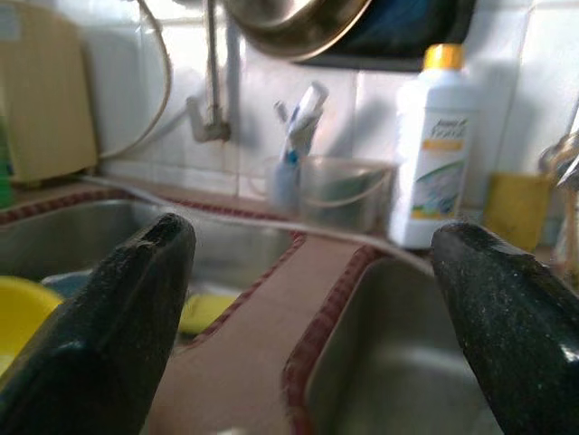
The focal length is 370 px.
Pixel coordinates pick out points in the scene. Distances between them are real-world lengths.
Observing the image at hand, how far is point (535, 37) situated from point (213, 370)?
1.605ft

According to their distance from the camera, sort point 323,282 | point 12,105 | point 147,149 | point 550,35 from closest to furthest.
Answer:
point 323,282 < point 550,35 < point 12,105 < point 147,149

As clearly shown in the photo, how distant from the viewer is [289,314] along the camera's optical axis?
306 millimetres

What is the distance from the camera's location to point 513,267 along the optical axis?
0.230ft

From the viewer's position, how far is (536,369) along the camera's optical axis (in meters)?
0.061

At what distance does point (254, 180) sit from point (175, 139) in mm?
173

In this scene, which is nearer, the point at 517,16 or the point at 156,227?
the point at 156,227

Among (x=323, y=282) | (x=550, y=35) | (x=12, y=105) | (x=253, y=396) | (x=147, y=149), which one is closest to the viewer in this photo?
(x=253, y=396)

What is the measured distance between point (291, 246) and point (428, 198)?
0.170 m

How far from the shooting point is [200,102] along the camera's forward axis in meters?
0.613

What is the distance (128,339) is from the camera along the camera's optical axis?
61mm

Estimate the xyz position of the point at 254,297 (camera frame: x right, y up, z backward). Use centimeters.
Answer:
(-3.2, -7.7, -33.0)

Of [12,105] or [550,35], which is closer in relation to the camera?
[550,35]

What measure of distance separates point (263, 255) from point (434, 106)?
0.970 feet

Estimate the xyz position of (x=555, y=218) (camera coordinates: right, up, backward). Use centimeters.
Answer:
(32.3, -0.7, -43.8)

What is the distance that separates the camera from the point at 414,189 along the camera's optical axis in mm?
414

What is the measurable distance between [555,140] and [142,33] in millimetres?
645

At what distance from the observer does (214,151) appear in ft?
2.066

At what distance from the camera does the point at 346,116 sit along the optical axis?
524 millimetres

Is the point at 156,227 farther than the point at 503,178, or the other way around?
the point at 503,178

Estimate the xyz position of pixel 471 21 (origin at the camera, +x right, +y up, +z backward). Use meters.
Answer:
(0.217, 0.228, -0.429)

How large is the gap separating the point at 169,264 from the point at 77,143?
70.4cm

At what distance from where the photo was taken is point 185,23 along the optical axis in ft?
1.918
